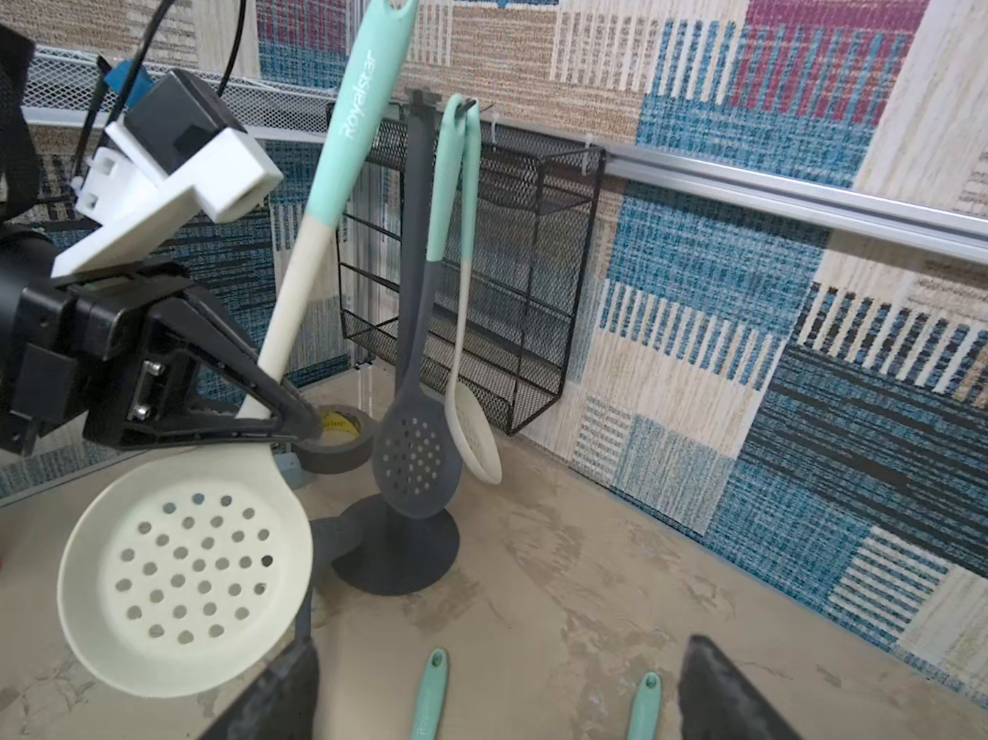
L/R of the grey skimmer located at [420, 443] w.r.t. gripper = left
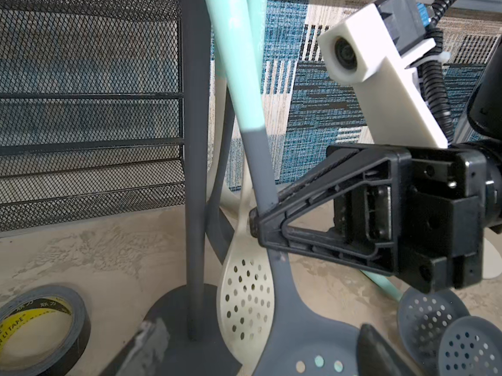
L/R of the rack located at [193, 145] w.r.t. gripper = left
